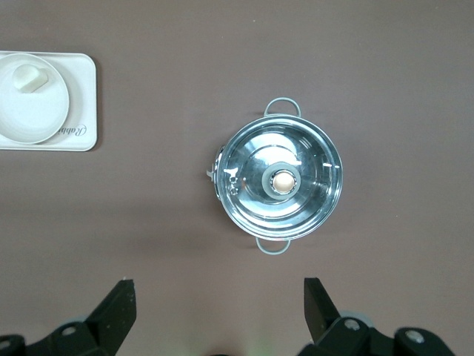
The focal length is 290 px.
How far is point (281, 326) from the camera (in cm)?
71.1
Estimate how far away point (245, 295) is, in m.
0.703
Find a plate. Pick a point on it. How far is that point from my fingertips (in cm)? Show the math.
Where the fingertips would meet: pixel (219, 283), depth ~ 16.4 cm
Plate: pixel (32, 116), depth ~ 66.0 cm
Ahead = object depth - fingertip depth = 66.0 - 16.4 = 49.6 cm
Right of the fingertips ~ -46.9 cm
Down from the fingertips ~ -20.5 cm
Straight-line distance = sqrt(ahead**2 + right**2 + down**2) = sqrt(49.6**2 + (-46.9)**2 + (-20.5)**2) = 71.3 cm
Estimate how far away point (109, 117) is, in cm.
66.4
